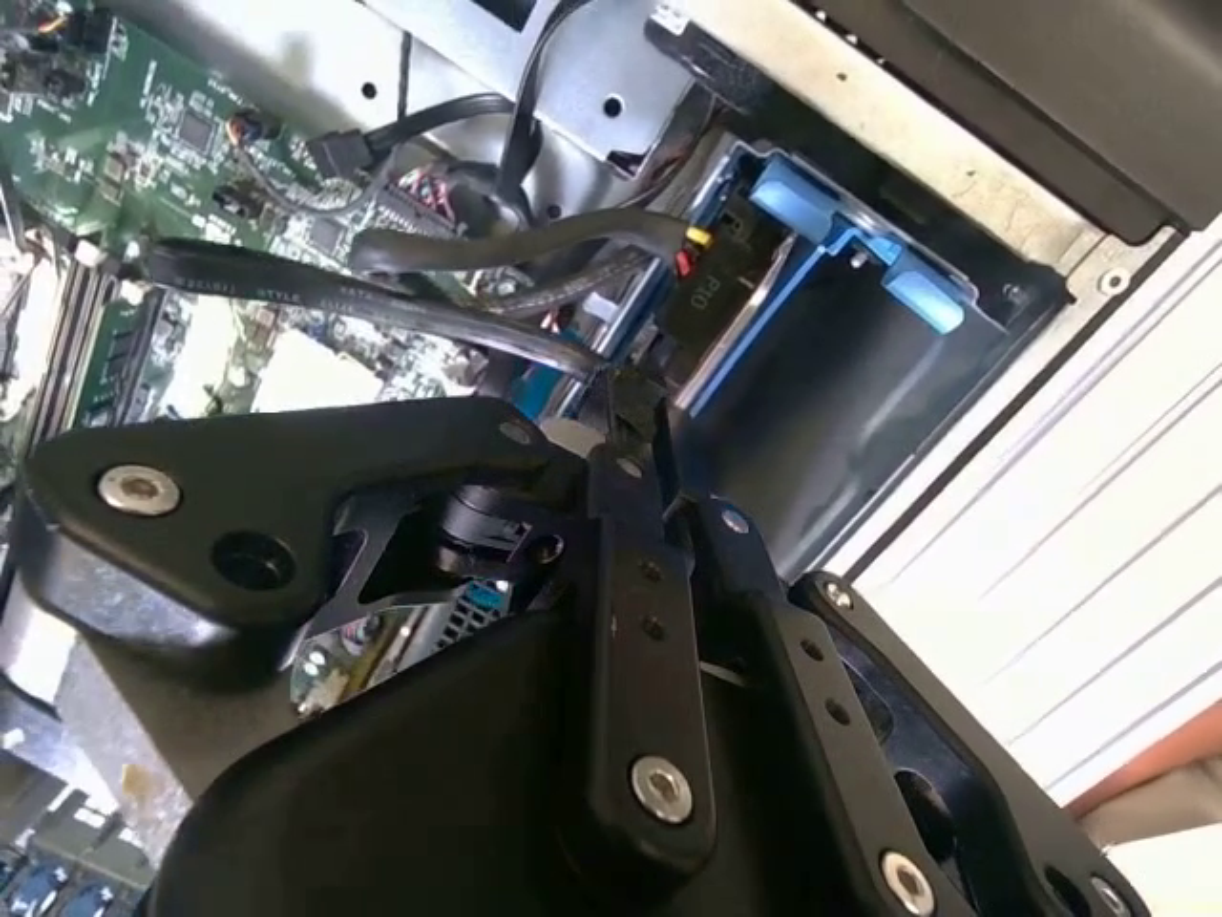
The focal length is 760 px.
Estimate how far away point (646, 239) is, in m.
0.152
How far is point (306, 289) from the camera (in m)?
0.143
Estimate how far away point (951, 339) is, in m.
0.178
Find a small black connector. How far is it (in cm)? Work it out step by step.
Location: (340, 153)
Endpoints: (315, 166), (367, 142)
Apparent span = √((367 − 315)² + (166 − 142)²) = 57 px
True span ≈ 2.0 cm
Distance from the camera = focal length × true span ÷ apparent span = 760 × 2.0 ÷ 57 = 26.7 cm
